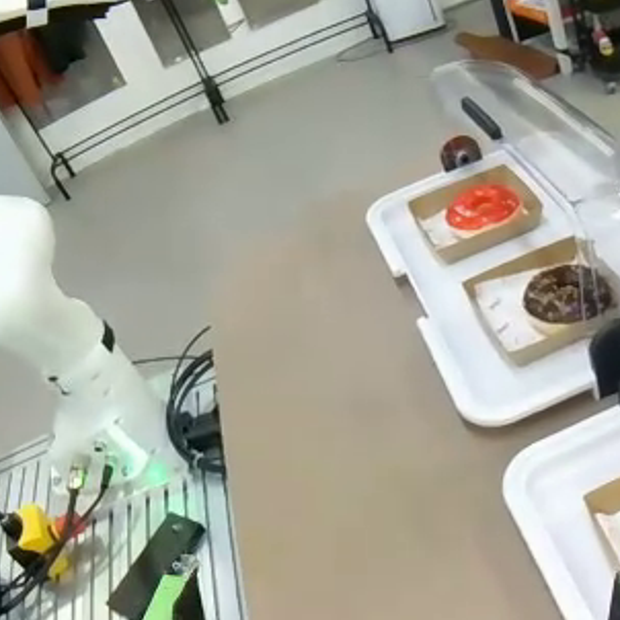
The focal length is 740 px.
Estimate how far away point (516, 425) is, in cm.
67.7
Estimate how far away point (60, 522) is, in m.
0.957
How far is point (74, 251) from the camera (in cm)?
342.2
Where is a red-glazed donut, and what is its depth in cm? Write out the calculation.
Position in the image: (483, 206)
Endpoints: (445, 218), (516, 195)
Apparent size = √((516 − 445)² + (218 − 195)²) = 75 px
True size ≈ 9.2 cm
Depth = focal length × true size / apparent size = 740 × 9.2 / 75 = 90.8 cm
